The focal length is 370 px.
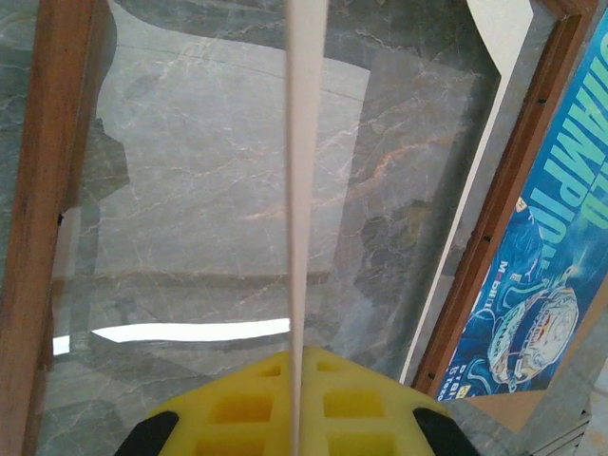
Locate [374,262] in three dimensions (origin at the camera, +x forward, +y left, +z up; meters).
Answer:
(0.273, -0.055, -0.025)

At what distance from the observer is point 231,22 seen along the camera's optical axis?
0.171 meters

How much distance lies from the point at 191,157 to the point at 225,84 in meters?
0.039

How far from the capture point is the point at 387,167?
24.9 centimetres

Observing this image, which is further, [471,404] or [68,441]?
[471,404]

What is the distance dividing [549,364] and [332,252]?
0.461 meters

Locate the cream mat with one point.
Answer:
[304,190]

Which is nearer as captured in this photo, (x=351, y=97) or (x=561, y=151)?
(x=351, y=97)

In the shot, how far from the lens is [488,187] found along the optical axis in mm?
314

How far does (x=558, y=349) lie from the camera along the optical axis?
1.697 feet

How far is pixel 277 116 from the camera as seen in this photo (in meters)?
0.198

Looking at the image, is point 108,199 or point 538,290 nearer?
point 108,199

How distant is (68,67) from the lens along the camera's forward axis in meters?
0.139

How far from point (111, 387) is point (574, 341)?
0.611 m

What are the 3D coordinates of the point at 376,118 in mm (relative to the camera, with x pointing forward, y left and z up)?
(231, -48, 69)

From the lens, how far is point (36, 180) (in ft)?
0.470

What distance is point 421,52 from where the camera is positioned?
0.762ft

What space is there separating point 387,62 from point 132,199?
0.163 meters
